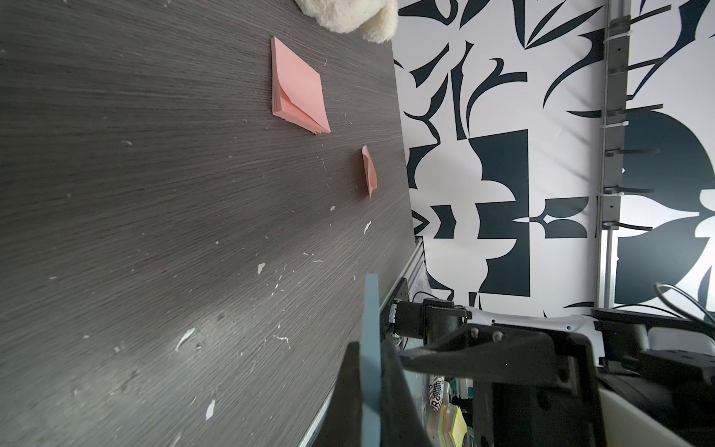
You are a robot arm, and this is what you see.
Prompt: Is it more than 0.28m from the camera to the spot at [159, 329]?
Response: no

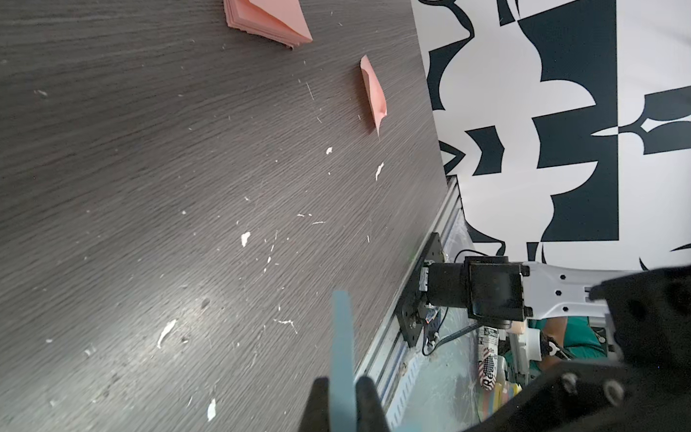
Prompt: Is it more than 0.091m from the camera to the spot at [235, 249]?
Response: yes

